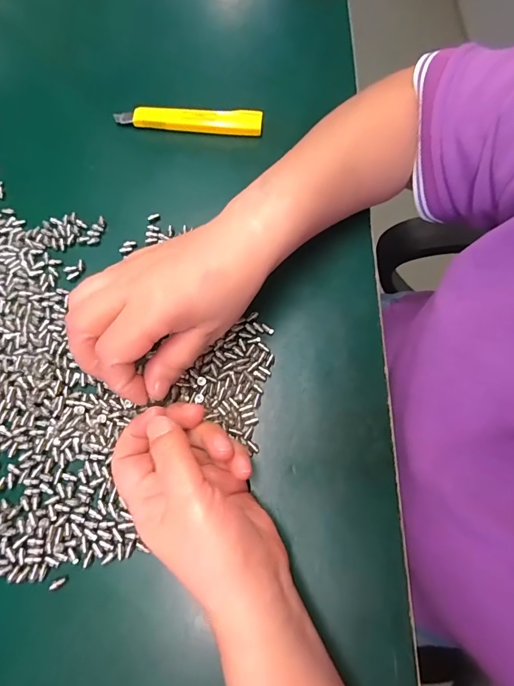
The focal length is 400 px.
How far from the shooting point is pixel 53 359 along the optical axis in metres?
0.290

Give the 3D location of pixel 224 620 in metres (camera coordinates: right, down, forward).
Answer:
(-0.016, 0.134, 0.194)

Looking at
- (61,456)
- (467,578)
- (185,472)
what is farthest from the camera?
(61,456)

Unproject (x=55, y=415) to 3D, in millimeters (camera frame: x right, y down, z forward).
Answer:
(-139, 50, 276)

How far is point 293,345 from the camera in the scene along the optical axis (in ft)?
0.978

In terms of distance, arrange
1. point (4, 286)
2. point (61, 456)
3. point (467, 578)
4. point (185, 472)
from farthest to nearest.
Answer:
point (4, 286)
point (61, 456)
point (467, 578)
point (185, 472)

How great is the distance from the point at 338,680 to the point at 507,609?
3.70 inches

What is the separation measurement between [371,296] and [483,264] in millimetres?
82

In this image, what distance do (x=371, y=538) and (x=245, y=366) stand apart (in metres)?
0.139

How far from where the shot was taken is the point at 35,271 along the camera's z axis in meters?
0.313

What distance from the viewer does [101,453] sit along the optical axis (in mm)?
269

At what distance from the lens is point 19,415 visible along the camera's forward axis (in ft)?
0.910

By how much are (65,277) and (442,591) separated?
342 millimetres

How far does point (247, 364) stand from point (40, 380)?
0.484ft

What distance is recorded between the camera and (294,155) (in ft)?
0.919

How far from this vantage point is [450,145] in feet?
0.873

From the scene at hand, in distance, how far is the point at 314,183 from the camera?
26.2cm

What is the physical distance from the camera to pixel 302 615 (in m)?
0.209

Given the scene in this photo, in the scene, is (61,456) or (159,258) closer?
(159,258)

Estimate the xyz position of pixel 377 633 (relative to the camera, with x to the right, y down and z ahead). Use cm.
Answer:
(7.2, 17.4, 24.0)

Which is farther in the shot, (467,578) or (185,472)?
(467,578)

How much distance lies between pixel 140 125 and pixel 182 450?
29.9 cm

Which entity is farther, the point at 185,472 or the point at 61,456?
the point at 61,456
